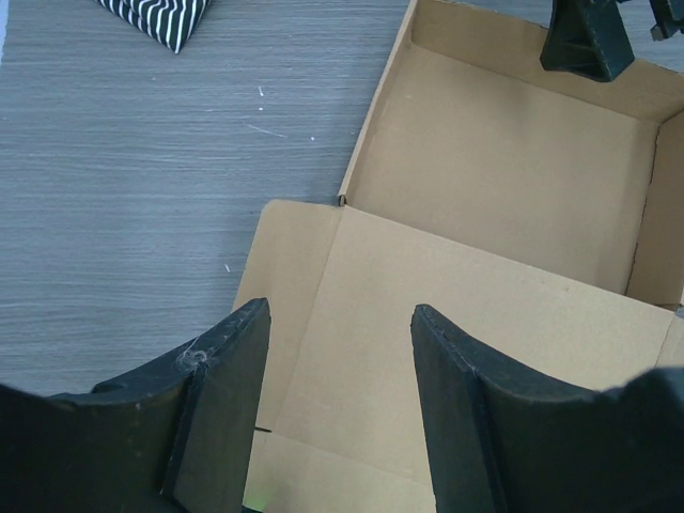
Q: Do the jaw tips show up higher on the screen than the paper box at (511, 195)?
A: no
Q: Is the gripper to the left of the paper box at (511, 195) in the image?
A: yes
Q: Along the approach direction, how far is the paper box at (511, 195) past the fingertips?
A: 198 millimetres
